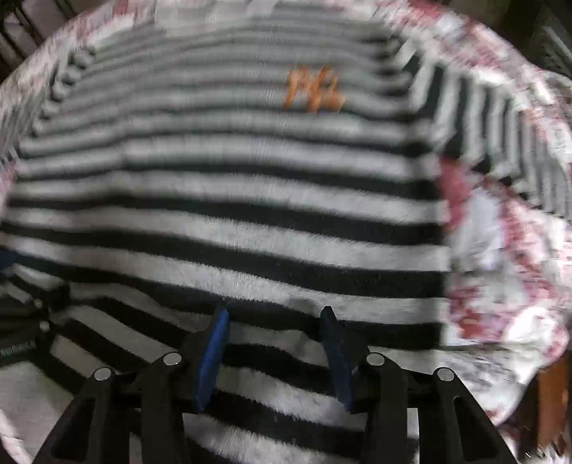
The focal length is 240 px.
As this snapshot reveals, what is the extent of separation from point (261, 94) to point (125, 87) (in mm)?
153

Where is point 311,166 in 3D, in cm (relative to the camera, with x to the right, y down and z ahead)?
(1.6, -4.2, 15.0)

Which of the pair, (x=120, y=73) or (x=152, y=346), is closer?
(x=152, y=346)

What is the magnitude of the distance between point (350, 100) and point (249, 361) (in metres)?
0.19

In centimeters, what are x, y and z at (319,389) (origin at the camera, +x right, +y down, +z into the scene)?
(1.8, 8.0, 10.5)

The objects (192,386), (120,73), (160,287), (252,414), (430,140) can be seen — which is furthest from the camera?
(120,73)

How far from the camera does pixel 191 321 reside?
11.9 cm

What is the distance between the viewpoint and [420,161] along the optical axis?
14.4 centimetres

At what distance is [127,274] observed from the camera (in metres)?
0.13

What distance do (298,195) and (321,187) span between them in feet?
0.05

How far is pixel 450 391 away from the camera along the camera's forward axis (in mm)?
53

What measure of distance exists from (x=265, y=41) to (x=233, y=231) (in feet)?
0.64

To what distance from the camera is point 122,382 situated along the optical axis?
5.7 centimetres

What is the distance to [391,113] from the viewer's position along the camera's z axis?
15.8cm

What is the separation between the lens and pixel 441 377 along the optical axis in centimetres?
6.0

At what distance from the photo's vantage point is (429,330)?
113mm

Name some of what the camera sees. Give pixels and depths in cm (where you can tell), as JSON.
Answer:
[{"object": "shoulders", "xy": [421, 90], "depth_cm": 15.5}, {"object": "floral blanket", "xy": [513, 259]}, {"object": "folded-in sleeve", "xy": [116, 338], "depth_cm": 11.2}, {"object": "black-and-white striped sweater", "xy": [215, 220], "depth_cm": 14.1}, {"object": "orange logo", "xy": [314, 89], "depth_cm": 16.5}]

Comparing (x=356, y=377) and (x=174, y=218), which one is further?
(x=174, y=218)
